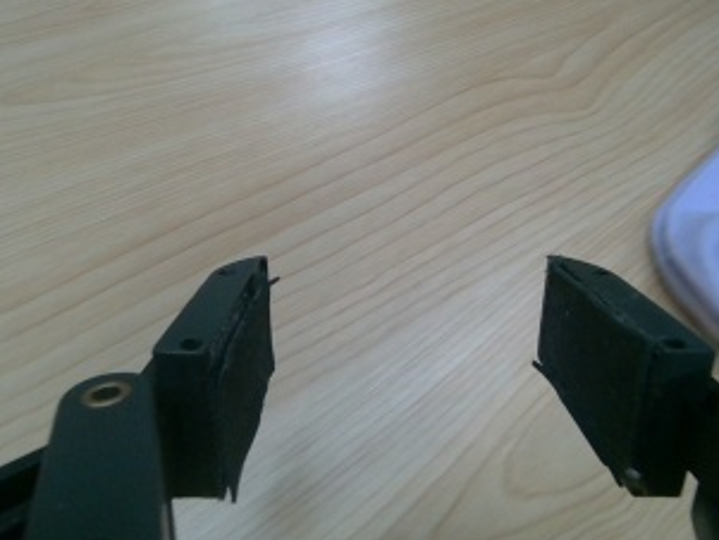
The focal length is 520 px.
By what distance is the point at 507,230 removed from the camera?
0.19 metres

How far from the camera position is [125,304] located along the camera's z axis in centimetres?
16.8

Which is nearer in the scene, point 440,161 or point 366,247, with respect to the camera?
point 366,247

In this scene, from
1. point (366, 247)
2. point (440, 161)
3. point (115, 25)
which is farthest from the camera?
point (115, 25)

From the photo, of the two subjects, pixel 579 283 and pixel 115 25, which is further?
pixel 115 25

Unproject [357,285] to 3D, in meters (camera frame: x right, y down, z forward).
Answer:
(-0.001, 0.005, 0.177)

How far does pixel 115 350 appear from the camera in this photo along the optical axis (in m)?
0.16

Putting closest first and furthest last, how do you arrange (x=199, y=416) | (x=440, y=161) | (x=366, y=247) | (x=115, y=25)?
1. (x=199, y=416)
2. (x=366, y=247)
3. (x=440, y=161)
4. (x=115, y=25)

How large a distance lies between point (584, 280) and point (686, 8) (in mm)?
280

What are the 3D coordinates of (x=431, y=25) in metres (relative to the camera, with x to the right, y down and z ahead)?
(0.036, -0.125, 0.262)

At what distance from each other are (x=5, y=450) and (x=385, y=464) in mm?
106

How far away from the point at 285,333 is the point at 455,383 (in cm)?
5.5

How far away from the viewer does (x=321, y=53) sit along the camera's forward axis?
24.5cm

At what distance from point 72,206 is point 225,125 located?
0.07 m

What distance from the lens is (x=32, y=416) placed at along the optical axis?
0.484 feet

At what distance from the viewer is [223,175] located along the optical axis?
7.90 inches

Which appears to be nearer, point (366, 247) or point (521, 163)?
point (366, 247)

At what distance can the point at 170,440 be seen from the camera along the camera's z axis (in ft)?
0.24

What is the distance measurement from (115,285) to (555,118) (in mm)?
191

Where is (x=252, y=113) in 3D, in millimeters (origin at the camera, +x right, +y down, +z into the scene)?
(-46, -67, 220)

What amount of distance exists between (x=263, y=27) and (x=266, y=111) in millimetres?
61

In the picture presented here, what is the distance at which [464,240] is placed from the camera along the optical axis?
0.19 m

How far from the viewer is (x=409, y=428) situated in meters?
0.15
